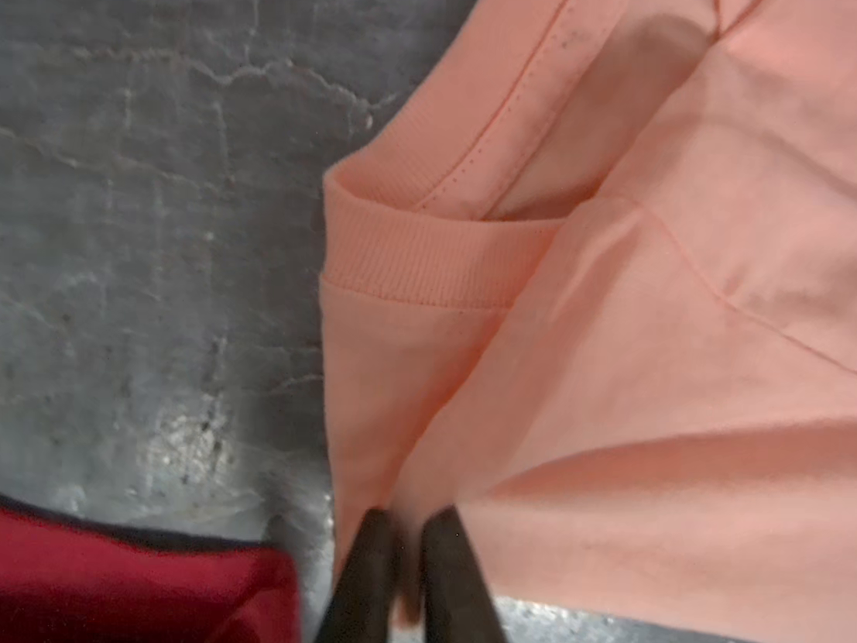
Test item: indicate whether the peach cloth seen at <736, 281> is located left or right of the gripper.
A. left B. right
B
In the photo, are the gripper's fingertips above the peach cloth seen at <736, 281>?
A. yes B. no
B
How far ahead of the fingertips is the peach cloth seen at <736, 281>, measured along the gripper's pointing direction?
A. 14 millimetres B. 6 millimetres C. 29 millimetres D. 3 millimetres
C
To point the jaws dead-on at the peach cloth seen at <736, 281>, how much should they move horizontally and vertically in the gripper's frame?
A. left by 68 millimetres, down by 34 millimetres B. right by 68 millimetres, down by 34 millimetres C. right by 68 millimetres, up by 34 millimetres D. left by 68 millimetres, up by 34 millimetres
C
